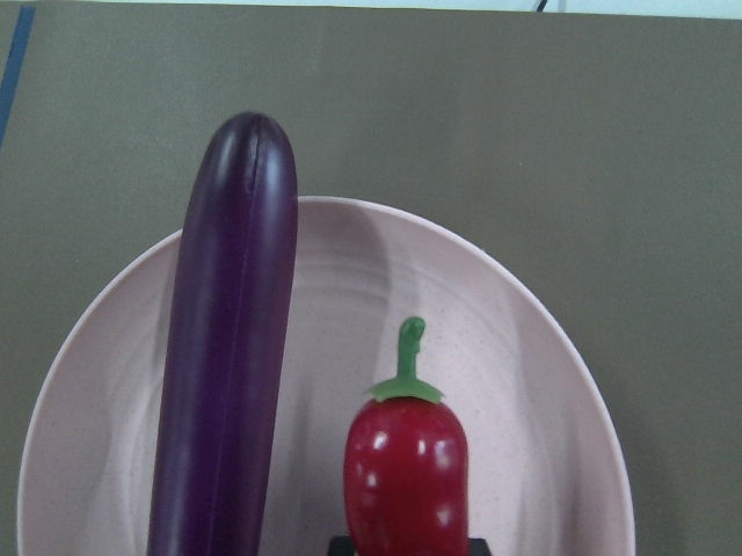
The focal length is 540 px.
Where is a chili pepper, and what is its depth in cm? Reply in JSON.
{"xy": [406, 468], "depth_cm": 15.2}
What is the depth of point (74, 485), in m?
0.22
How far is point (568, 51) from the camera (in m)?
0.23
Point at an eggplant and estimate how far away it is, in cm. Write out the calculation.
Position in the image: (238, 240)
Opposite edges: (169, 330), (283, 344)
Apparent size = sqrt((283 - 169)^2 + (344 - 330)^2) = 115 px
Actual size ≈ 3.7 cm
Distance from the camera = focal length * actual size / apparent size = 540 * 3.7 / 115 = 17.4 cm
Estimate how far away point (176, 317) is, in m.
0.17
